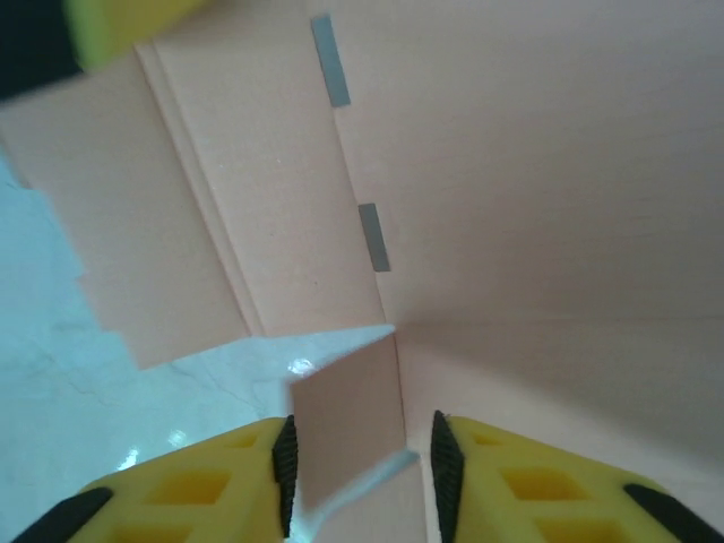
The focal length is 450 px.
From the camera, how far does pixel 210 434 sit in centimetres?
19.2

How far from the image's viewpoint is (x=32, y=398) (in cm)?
26.5

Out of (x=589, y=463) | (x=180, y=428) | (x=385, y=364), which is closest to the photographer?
(x=589, y=463)

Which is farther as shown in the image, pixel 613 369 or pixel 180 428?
pixel 180 428

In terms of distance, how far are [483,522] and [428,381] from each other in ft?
0.271

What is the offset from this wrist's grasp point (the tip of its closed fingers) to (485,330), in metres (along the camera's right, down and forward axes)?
(0.037, -0.018, 0.039)

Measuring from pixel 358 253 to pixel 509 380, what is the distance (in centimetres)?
6.3

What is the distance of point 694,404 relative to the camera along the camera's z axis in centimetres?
10.9

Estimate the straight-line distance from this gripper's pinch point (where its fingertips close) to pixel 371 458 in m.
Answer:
0.046

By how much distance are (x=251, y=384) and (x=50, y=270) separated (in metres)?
0.156

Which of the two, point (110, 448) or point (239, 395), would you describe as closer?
point (239, 395)

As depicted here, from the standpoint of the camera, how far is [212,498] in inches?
2.78

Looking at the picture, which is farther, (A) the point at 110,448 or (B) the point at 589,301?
(A) the point at 110,448

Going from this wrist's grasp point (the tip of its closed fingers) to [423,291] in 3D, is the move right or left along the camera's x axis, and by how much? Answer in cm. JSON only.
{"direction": "right", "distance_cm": 2.0}

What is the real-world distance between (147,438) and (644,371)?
209mm

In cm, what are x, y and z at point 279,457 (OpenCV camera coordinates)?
(-1.4, 3.3, 8.0)

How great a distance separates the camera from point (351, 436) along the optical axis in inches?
4.90

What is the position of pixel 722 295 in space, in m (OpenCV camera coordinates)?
(0.086, 0.005, 0.103)

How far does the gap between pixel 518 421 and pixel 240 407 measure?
0.110 metres

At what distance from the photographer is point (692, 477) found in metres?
0.110

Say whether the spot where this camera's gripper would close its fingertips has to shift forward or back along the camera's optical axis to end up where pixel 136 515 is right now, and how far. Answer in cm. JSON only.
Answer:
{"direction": "back", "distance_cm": 3.6}

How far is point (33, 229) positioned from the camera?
25.7 centimetres

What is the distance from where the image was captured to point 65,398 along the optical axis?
0.812 feet

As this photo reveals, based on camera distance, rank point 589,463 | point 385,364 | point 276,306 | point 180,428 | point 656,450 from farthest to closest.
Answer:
point 180,428 → point 276,306 → point 385,364 → point 656,450 → point 589,463

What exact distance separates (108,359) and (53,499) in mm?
106

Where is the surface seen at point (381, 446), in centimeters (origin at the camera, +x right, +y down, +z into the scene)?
(0.8, 5.3, 13.7)

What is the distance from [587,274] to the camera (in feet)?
0.380
